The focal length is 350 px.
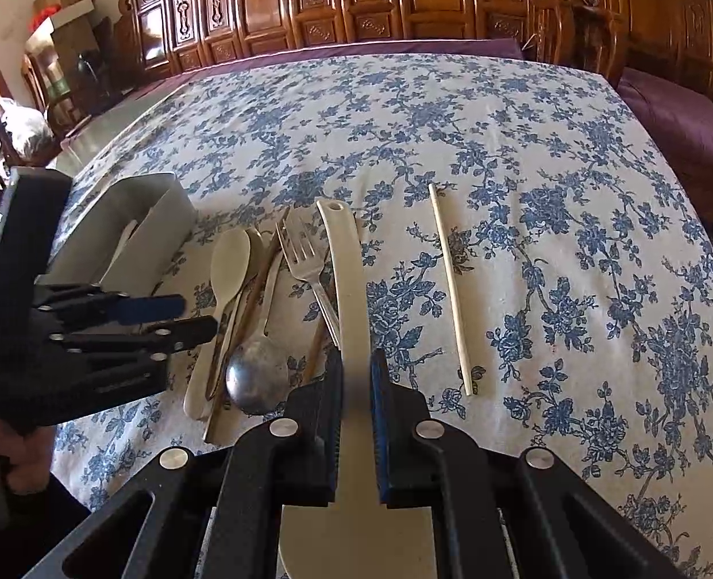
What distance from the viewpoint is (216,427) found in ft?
0.67

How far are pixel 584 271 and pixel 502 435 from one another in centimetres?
14.1

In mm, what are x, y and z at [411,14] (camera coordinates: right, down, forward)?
(196, -976, 969)

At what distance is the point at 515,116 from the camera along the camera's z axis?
378 millimetres

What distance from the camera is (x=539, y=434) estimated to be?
0.558 ft

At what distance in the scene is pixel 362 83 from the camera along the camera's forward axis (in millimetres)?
502

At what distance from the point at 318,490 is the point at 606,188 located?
1.192ft

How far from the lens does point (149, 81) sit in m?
1.44

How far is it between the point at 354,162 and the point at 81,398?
32.3 cm

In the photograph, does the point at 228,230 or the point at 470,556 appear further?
the point at 228,230

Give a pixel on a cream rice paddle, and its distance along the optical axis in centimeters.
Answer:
(353, 529), 10.8 centimeters

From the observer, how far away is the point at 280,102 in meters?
0.50

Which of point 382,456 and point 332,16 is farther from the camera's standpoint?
point 332,16

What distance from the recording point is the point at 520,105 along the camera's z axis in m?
0.40

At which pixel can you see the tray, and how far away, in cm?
(151, 213), 27.1 cm

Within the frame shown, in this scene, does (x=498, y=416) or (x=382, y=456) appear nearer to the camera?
(x=382, y=456)

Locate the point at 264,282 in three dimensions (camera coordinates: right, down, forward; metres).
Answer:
(-0.072, -0.005, 0.270)

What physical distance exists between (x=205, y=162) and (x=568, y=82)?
0.59 m

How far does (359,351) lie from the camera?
0.12 metres
